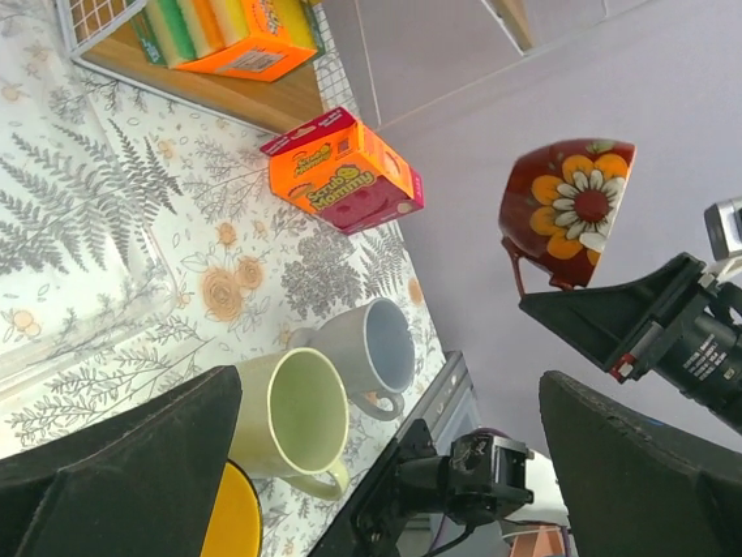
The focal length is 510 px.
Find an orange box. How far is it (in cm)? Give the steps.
Pixel: (334, 170)
Edge pixels: (291, 202), (392, 151)
Apparent size = √((392 - 291)² + (202 - 151)²) = 113 px
Physical size ≈ 11.4 cm
Distance = focal length × physical size / apparent size = 510 × 11.4 / 113 = 51.5 cm
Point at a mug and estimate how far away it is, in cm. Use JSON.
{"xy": [291, 431], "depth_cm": 39.2}
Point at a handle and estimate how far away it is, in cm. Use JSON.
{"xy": [320, 489], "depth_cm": 39.5}
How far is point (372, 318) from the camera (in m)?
0.461
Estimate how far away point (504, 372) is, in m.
0.808
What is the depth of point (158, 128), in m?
0.398
